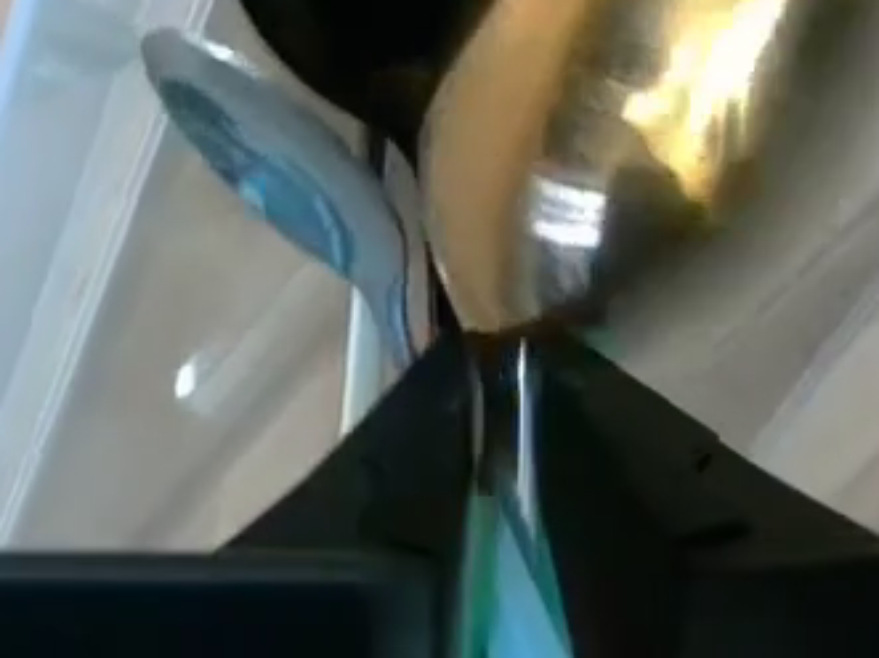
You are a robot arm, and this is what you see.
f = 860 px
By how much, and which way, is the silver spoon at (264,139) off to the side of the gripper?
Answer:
left by 0.032m
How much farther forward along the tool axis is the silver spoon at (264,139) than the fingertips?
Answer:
0.019m
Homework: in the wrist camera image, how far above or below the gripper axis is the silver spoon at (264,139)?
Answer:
up by 0.025m
